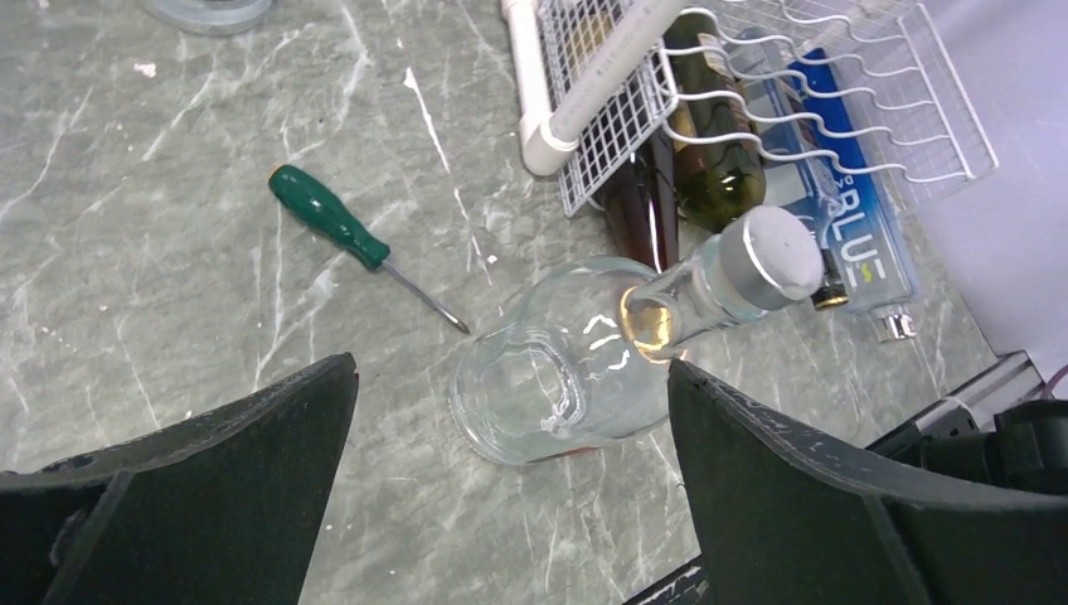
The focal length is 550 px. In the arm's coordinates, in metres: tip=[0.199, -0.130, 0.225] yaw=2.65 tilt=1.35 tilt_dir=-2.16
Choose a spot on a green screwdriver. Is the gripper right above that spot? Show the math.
Green screwdriver: at (301, 194)
Spot straight below the gripper: (379, 473)
Gap right in the image ≈ -0.074 m
Gap up in the image ≈ 0.159 m
Image right, in the arm's axes = (cos(yaw), sin(yaw)) = (cos(2.65), sin(2.65)) = (-0.882, 0.472)
Image up, in the arm's axes = (-sin(yaw), cos(yaw)) = (-0.472, -0.882)
Move = gap right × image right + gap up × image up = -0.074 × (-0.882, 0.472) + 0.159 × (-0.472, -0.882) = (-0.010, -0.175) m
Target = tip + move = (0.199, -0.130) + (-0.010, -0.175) = (0.189, -0.305) m
Length of the move = √((-0.010)² + (-0.175)²) = 0.175 m
Lined up (within 0.02 m)? 0.175 ≥ 0.02, so no
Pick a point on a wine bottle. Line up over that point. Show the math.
Wine bottle: at (721, 185)
Spot straight below the gripper: (379, 473)
Gap right in the image ≈ 0.238 m
Gap up in the image ≈ 0.239 m
Image right, in the arm's axes = (cos(yaw), sin(yaw)) = (cos(2.65), sin(2.65)) = (-0.882, 0.472)
Image up, in the arm's axes = (-sin(yaw), cos(yaw)) = (-0.472, -0.882)
Move = gap right × image right + gap up × image up = 0.238 × (-0.882, 0.472) + 0.239 × (-0.472, -0.882) = (-0.323, -0.098) m
Target = tip + move = (0.199, -0.130) + (-0.323, -0.098) = (-0.124, -0.228) m
Length of the move = √((-0.323)² + (-0.098)²) = 0.338 m
Lined up already (within 0.02 m)? 0.338 ≥ 0.02, so no
